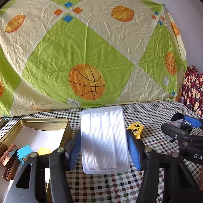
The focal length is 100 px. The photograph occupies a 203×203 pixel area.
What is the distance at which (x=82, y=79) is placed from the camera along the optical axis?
38.5 cm

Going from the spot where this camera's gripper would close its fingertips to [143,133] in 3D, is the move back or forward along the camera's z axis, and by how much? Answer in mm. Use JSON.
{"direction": "forward", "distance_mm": 137}

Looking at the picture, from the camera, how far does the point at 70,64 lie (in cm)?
35.2

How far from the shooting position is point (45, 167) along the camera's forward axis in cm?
5.9

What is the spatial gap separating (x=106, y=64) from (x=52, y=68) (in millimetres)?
229

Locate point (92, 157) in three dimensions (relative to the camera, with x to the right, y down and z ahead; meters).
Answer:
(-0.010, 0.060, 0.090)

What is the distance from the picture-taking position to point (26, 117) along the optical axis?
1.191ft

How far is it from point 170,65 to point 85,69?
531 millimetres

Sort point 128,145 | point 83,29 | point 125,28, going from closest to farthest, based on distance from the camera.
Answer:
point 128,145 → point 83,29 → point 125,28

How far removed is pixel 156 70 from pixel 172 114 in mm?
264

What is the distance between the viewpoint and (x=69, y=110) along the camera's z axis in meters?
0.433

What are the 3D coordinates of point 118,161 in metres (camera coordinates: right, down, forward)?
(0.018, 0.064, 0.087)

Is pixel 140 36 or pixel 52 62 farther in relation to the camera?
pixel 140 36

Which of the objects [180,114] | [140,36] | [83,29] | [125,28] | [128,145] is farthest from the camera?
[140,36]

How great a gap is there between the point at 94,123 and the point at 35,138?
0.242 metres

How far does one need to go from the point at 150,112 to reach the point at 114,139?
14.27 inches

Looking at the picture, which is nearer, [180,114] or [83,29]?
[180,114]

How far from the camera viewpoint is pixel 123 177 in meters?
0.135

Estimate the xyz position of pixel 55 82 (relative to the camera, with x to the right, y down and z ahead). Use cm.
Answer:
(-19.2, -8.1, 36.0)

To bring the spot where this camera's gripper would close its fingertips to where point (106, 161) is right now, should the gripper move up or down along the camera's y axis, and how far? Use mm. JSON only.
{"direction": "down", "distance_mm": 21}

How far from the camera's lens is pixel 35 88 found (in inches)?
13.95

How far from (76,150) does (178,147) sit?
10.56 inches

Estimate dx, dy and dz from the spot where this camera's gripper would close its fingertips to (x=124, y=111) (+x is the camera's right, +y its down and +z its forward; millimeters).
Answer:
(100, 2, 290)

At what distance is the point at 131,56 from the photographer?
40.6 centimetres

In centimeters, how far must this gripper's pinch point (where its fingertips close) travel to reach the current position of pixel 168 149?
19.9

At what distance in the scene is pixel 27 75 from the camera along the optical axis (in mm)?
318
